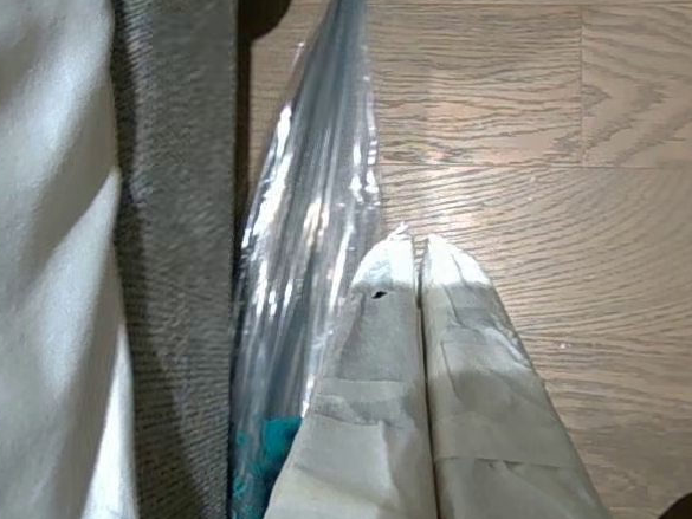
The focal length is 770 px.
What's the distance from my viewpoint to point (295, 292)?
About 55.8 centimeters
Let me know the depth of point (529, 239).
About 59.9 centimeters
Could you estimate how far point (235, 490) is from the camera?
About 51.1 centimeters
